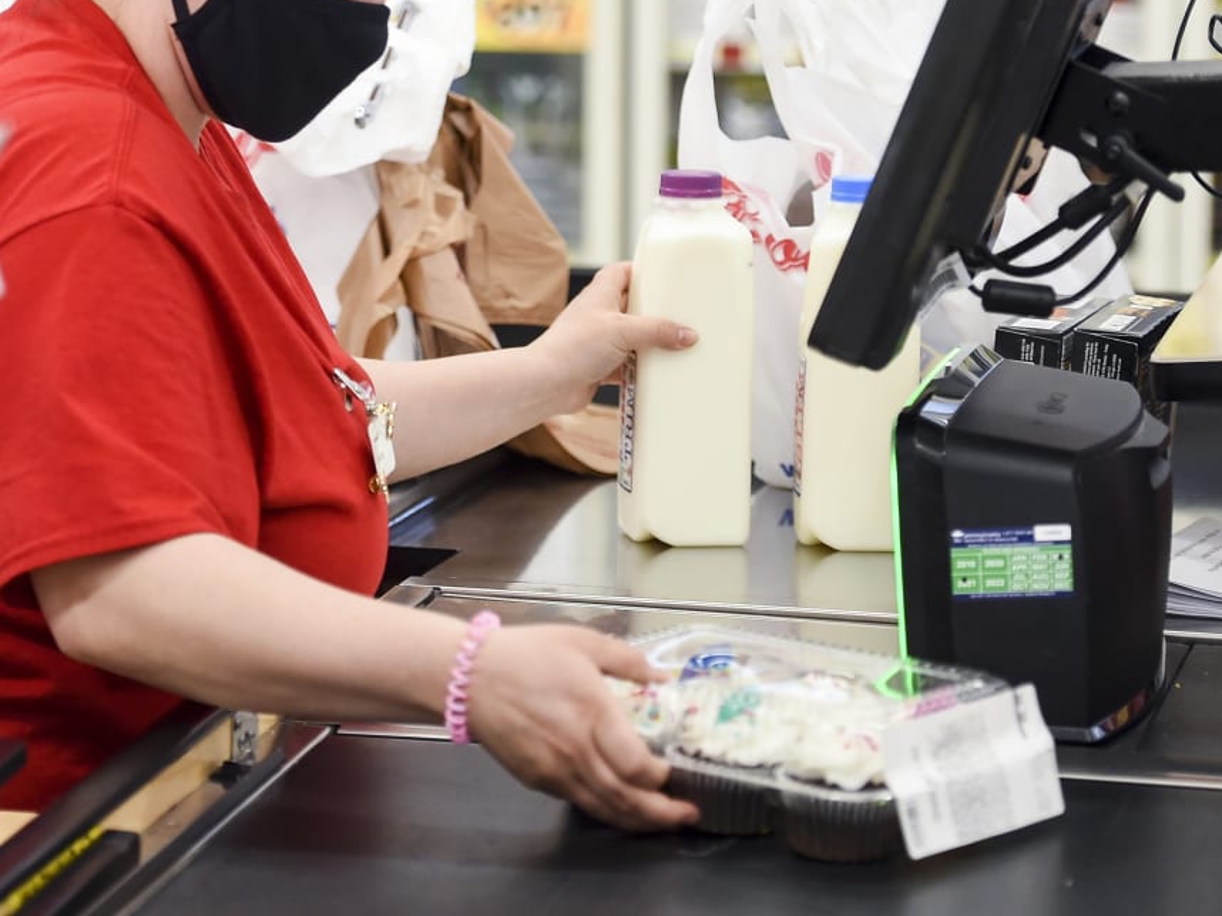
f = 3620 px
depth reading for the white plastic bag at (839, 123) (meters)	2.86
measured depth of the brown paper bag at (469, 267) (meters)	3.14
farthest of point (776, 301) and the computer monitor at (997, 60)	point (776, 301)
point (715, 285) depth (from camera) (meters)	2.59
lens-to-point (1198, 130) distance (meters)	2.07
spatial distance point (1198, 130) to the computer monitor at (997, 60) (meters)	0.14
point (335, 231) depth estimate (meters)	3.06
